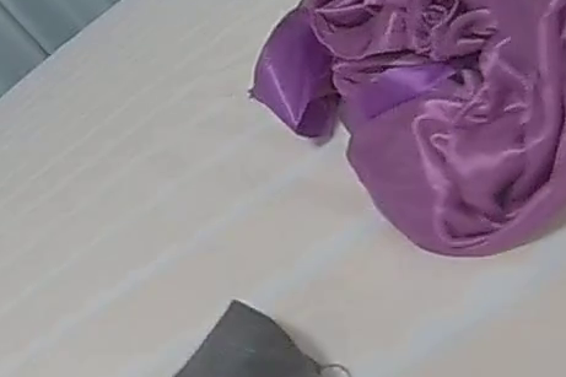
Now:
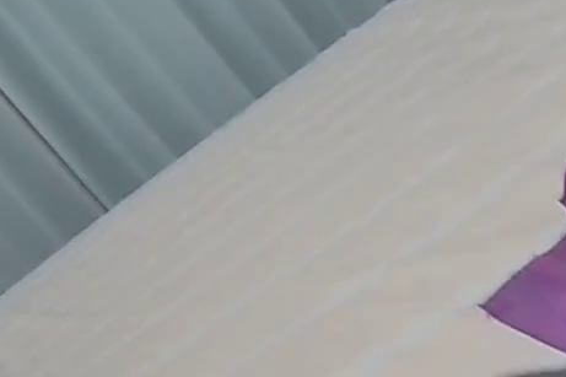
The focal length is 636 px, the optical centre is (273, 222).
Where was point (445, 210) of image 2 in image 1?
[255, 36]
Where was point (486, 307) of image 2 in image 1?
[249, 88]
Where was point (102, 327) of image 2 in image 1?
[32, 141]
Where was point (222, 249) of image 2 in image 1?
[120, 75]
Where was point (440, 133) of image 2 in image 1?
out of view
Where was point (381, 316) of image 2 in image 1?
[197, 104]
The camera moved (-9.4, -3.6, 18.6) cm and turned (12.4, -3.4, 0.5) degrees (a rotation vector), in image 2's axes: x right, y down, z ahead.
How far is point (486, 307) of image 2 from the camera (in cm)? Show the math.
Same point in image 1: (249, 88)
Lens distortion: too large to triangulate
Depth by eye ≈ 30.4 cm
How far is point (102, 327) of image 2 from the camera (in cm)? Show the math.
Same point in image 1: (32, 141)
Lens distortion: too large to triangulate
Depth by eye ≈ 64.6 cm
